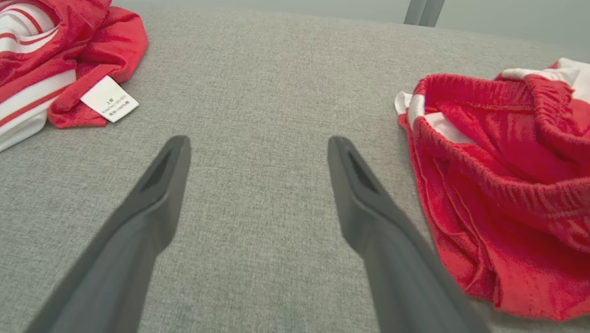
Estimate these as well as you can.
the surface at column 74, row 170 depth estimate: 189 mm
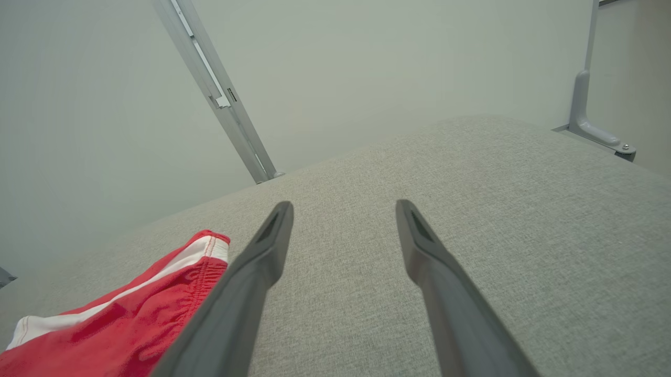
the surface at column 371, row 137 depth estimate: 711 mm
